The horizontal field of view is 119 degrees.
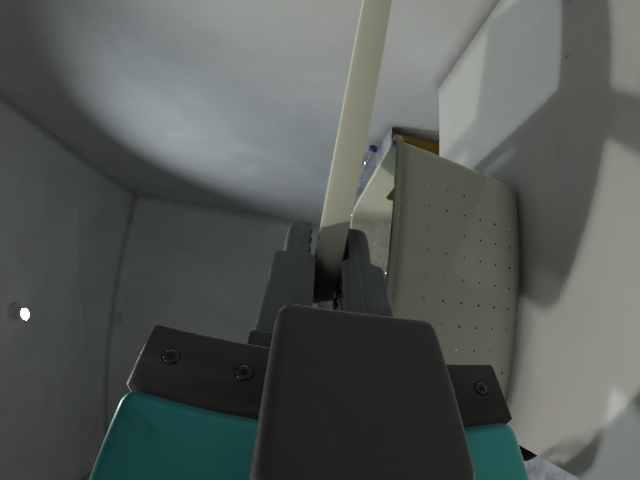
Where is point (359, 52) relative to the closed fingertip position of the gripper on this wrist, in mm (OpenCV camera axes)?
(13, -78, -52)

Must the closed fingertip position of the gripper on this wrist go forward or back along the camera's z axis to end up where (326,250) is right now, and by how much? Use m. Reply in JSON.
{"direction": "back", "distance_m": 0.028}

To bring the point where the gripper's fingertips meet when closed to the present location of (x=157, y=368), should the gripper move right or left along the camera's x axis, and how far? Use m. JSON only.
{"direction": "left", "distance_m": 0.039}

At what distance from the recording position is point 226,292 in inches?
98.00

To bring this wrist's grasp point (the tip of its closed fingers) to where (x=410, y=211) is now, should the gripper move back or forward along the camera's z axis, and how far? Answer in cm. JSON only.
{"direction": "forward", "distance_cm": 18.6}

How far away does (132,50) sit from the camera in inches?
27.54

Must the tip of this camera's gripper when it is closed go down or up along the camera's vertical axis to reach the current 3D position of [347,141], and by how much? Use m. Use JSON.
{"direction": "up", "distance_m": 0.043}

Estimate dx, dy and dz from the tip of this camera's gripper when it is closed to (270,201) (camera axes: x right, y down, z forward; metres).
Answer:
(-0.353, -0.277, 2.002)

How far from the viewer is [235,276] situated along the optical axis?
2.519 m

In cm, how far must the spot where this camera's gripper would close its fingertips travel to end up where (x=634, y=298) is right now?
28.3

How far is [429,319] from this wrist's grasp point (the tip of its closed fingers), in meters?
0.216

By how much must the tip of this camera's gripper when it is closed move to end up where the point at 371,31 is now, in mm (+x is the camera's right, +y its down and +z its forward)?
(18, -87, -56)

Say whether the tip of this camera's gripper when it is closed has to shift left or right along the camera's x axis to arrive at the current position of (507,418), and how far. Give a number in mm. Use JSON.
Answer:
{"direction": "right", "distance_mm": 46}

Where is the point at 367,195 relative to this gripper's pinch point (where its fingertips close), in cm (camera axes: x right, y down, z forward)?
(8.5, -8.5, 39.8)

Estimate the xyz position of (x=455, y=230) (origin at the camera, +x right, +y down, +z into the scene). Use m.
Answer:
(0.165, -0.012, 0.351)

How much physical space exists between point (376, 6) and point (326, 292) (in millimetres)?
125

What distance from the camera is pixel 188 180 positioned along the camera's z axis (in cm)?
193.5

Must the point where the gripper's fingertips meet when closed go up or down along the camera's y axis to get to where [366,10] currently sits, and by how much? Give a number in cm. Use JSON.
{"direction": "up", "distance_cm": 9.7}
